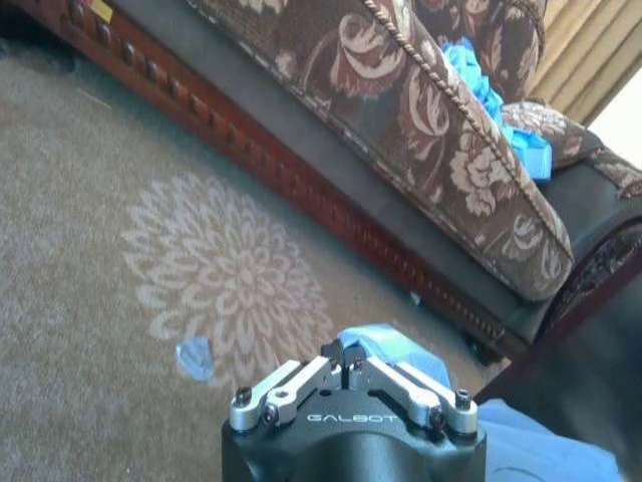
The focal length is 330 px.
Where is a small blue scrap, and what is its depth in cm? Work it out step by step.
Pixel: (193, 350)
Opposite edges: (177, 363), (211, 356)
Size in pixels = √((211 − 177)² + (363 − 356)²) = 35 px
True size ≈ 4.8 cm
Distance from the camera = focal length × true size ÷ size in pixels = 330 × 4.8 ÷ 35 = 45.3 cm
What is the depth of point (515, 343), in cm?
125.0
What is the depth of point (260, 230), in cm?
76.7
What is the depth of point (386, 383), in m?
0.147
